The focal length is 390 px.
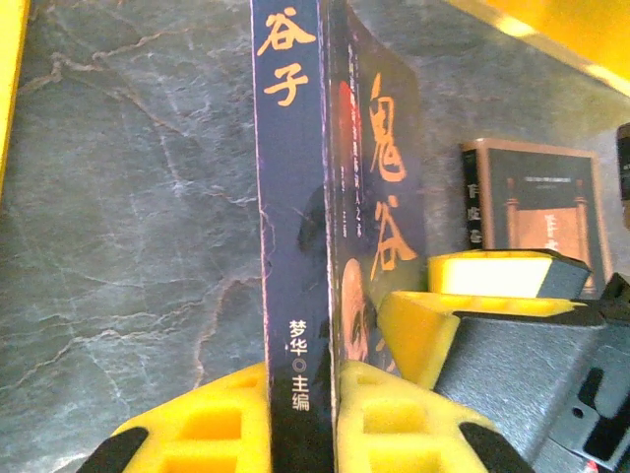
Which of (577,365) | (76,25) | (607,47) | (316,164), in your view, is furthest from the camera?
(607,47)

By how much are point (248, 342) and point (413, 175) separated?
0.381 feet

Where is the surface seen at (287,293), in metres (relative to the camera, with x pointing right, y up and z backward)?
(-0.004, -0.009, -0.066)

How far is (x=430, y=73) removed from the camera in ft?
0.74

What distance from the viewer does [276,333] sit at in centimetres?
6.7

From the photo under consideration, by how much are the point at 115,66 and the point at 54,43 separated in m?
0.02

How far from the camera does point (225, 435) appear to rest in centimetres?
7.1

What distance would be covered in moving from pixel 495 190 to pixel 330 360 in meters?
0.21

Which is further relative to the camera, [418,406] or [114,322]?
[114,322]

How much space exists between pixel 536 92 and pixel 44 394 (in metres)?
0.35

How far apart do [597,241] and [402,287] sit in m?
0.22

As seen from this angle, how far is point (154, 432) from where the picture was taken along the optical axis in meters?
0.06

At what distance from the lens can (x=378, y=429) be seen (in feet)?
0.23

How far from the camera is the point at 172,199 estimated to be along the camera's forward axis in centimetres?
14.3

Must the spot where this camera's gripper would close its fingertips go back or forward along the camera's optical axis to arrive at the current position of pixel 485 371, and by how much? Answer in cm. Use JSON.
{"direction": "forward", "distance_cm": 2.0}

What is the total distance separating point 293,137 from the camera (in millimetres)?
65

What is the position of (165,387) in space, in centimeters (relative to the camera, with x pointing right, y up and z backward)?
(-5.2, -5.4, -14.0)

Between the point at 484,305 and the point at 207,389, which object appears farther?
the point at 484,305

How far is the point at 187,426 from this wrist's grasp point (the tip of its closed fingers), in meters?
0.04

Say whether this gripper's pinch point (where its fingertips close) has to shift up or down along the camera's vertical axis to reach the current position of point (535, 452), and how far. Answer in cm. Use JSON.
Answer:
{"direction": "down", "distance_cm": 2.7}

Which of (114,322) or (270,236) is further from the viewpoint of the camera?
(114,322)

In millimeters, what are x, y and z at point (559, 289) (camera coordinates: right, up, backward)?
(115, -24, -176)

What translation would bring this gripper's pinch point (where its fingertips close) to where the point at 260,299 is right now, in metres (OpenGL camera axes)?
(-0.022, 0.009, -0.068)

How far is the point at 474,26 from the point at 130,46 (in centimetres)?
21.7

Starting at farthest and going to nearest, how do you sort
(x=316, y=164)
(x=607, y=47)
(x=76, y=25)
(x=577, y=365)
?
(x=607, y=47) > (x=76, y=25) > (x=577, y=365) > (x=316, y=164)

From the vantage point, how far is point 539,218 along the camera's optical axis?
25.9cm

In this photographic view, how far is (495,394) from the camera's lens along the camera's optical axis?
0.369 feet
